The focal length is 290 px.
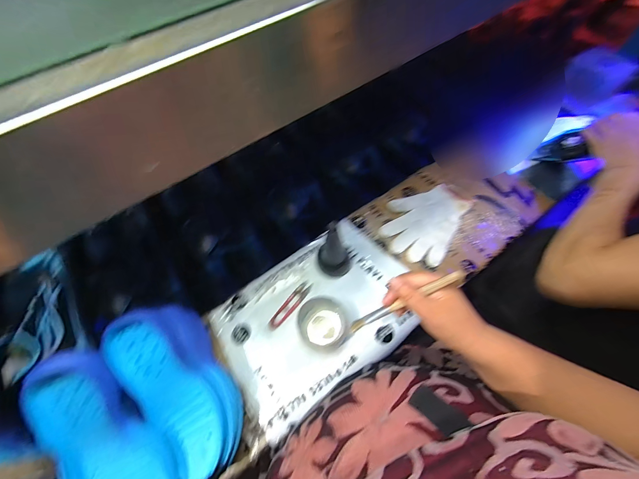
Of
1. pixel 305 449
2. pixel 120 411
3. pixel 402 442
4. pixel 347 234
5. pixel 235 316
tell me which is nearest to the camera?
pixel 402 442

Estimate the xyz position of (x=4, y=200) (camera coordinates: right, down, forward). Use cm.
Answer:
(-51.3, -6.4, 46.8)

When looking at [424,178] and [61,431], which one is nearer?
[61,431]

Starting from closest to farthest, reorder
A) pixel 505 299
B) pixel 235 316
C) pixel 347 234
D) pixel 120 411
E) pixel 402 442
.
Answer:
pixel 402 442, pixel 120 411, pixel 235 316, pixel 347 234, pixel 505 299

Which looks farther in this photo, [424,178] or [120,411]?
[424,178]

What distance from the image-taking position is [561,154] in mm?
625

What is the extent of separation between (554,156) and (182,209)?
0.85m

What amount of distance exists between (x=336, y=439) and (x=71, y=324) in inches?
23.36

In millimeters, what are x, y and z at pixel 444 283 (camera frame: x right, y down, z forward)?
(145, 51, 333)

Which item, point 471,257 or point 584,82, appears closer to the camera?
point 471,257

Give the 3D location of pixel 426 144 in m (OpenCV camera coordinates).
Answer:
(0.293, -0.261, 0.791)

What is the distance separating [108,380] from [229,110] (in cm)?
58.3

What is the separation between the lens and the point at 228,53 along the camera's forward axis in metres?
0.62

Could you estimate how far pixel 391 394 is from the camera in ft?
1.08

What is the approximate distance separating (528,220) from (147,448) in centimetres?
78.2

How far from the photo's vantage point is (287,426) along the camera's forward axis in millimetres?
445

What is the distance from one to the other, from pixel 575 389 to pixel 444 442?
0.17m

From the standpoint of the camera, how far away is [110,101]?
56.7 centimetres

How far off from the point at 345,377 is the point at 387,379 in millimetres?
132

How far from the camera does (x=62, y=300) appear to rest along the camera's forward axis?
59.6cm

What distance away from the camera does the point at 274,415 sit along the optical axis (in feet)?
1.49

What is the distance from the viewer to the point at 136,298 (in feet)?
1.85

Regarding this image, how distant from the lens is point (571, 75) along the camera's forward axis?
776mm
